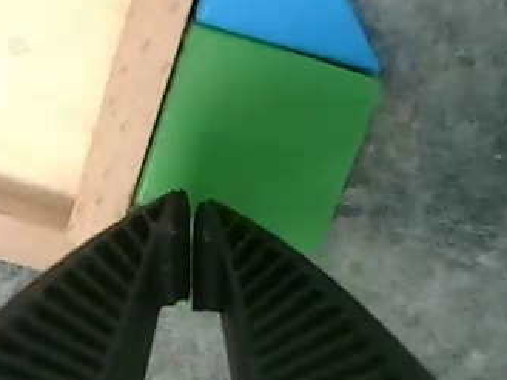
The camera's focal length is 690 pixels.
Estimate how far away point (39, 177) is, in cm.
13.4
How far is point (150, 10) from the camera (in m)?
0.117
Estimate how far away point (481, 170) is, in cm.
13.6
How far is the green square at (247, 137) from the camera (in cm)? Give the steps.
True size ~ 3.6 cm
Opposite edges: (162, 109), (349, 170)
Size in pixels = sqrt((349 - 162)**2 + (170 - 109)**2) = 197 px
Distance = focal length * true size / size in pixels = 690 * 3.6 / 197 = 12.6 cm
